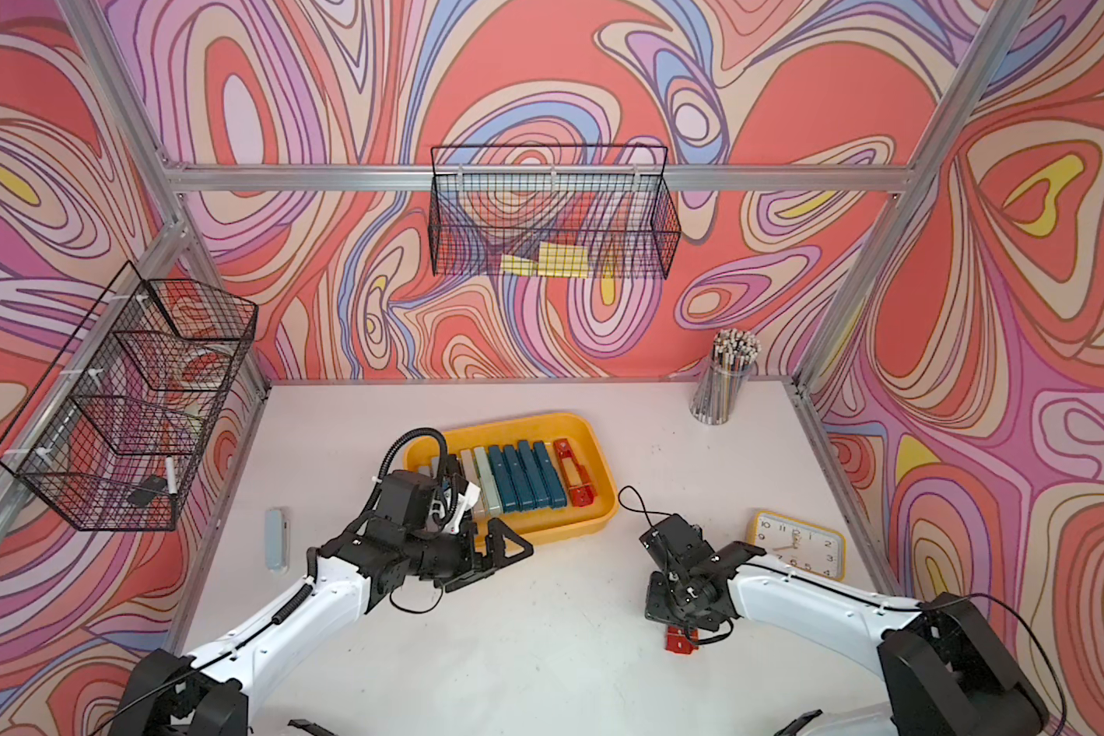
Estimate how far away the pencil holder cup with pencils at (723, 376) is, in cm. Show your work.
Edge pixels: (705, 423), (741, 330)
Actual size ≈ 19.9 cm
Size in the image = √((741 − 705)² + (423 − 330)²) = 100 px
Focal length ≈ 570 px
Distance = focal length × actual size / size in the image = 570 × 19.9 / 100 = 113.4 cm
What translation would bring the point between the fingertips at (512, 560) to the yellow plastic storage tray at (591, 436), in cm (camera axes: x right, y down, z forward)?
14.9, -17.5, 25.2
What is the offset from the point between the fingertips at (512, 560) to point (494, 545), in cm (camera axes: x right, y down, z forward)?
-2.3, -3.8, -9.2
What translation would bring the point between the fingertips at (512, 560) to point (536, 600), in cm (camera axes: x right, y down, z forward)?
4.0, 9.0, 11.7
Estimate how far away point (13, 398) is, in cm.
64.5
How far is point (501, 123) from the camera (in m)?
0.878
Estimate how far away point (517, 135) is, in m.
0.890
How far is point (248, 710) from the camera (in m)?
0.425
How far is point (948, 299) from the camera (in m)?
0.861
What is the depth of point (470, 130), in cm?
88.5
